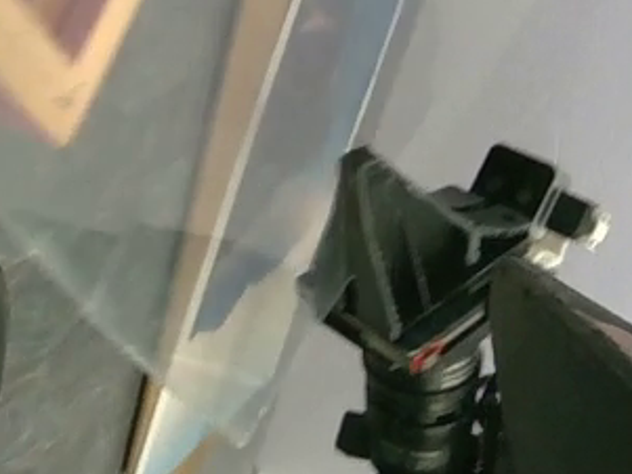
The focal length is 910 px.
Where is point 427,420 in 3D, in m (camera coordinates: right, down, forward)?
(0.052, 0.088, 0.450)

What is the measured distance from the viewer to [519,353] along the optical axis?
0.135 m

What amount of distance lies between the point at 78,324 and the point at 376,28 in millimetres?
363

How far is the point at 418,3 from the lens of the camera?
74.0 cm

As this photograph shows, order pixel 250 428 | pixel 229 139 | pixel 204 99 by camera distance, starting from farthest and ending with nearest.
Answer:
pixel 250 428
pixel 229 139
pixel 204 99

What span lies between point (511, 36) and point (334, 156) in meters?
0.325

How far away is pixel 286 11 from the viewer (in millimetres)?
382

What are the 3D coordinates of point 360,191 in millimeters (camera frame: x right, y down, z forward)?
(16, -18, 359)

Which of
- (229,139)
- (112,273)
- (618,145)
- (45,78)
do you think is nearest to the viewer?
(45,78)

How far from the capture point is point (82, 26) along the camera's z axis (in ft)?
0.635

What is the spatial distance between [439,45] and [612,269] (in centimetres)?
26.1

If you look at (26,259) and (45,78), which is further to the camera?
(26,259)

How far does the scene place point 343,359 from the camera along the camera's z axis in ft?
2.849

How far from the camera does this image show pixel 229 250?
434 mm

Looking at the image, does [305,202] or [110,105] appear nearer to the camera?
[110,105]

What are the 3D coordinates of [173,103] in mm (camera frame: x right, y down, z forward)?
(-49, -45, 303)

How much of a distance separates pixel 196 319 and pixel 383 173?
12.1 centimetres

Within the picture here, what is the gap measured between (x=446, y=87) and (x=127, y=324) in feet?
1.933

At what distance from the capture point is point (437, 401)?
442 millimetres

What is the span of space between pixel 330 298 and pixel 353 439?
0.115 metres

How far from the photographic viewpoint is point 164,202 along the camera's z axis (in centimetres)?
33.4

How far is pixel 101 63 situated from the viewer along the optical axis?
0.656 ft

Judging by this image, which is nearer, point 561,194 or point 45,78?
point 45,78
